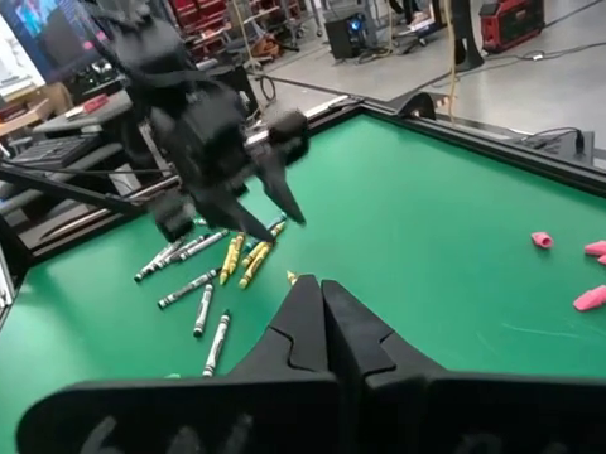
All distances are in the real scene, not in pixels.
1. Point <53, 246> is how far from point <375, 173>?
approximately 612 mm
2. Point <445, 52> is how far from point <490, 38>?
approximately 453 mm
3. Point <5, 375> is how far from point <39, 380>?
approximately 71 mm
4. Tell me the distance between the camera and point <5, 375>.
approximately 486 mm
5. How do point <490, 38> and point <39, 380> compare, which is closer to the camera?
point <39, 380>
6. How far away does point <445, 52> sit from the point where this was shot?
approximately 4046 mm
